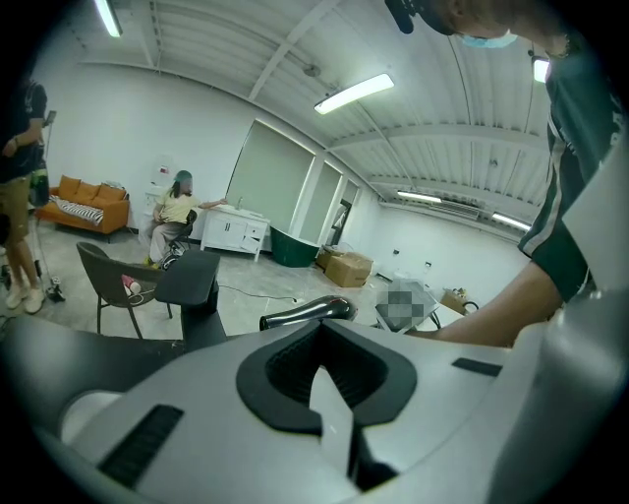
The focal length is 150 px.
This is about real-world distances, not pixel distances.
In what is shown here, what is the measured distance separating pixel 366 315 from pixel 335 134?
3416 mm

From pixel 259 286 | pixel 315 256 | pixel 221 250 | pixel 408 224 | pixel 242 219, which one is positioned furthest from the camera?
pixel 408 224

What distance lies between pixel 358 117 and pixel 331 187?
1926 mm

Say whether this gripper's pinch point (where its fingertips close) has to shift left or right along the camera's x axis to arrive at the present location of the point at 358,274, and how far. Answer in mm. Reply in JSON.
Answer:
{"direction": "right", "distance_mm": 868}

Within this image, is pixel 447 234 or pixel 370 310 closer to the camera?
pixel 370 310

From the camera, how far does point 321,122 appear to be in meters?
2.334

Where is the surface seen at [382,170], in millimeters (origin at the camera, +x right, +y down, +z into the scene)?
(1739, -2060, 3420)

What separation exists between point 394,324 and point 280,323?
17.9 cm

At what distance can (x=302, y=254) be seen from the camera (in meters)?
2.988

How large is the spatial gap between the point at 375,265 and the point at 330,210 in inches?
94.95

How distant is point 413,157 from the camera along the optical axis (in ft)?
7.633

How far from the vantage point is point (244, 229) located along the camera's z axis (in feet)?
7.392

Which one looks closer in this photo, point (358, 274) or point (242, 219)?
point (242, 219)

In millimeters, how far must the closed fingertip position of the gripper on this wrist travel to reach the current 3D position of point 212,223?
2426

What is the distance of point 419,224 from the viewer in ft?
13.809

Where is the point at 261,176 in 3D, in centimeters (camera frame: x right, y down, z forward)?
(-107.4, -144.3, 266.6)

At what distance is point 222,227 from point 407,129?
3194 millimetres

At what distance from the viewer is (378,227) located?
522.5cm

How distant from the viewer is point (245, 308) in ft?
4.393

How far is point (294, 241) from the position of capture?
273.9 cm

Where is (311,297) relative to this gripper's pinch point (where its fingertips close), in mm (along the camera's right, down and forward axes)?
(-81, 630, 1925)

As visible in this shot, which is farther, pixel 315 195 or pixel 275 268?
pixel 315 195

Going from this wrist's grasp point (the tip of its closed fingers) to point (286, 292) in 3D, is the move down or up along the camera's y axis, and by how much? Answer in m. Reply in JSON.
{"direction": "down", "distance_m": 0.530}

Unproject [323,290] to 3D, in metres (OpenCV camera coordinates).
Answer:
(0.126, 0.684, 2.391)

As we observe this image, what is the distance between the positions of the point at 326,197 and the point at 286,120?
2034 millimetres

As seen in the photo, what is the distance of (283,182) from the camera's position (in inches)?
117.15

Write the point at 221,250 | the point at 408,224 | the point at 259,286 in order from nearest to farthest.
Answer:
1. the point at 259,286
2. the point at 221,250
3. the point at 408,224
